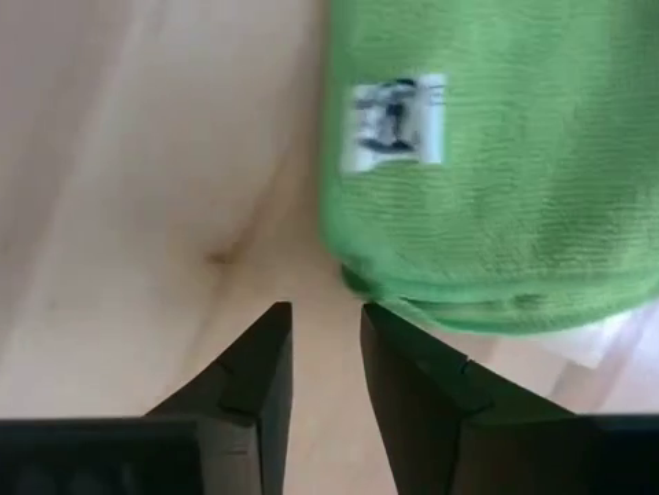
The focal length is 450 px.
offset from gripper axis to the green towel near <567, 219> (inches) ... right 2.4, up 0.9
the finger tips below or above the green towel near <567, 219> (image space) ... below
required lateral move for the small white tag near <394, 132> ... right
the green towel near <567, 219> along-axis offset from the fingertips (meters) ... 0.015
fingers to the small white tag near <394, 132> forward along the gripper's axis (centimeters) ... 1.2
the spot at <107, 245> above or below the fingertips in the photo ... above
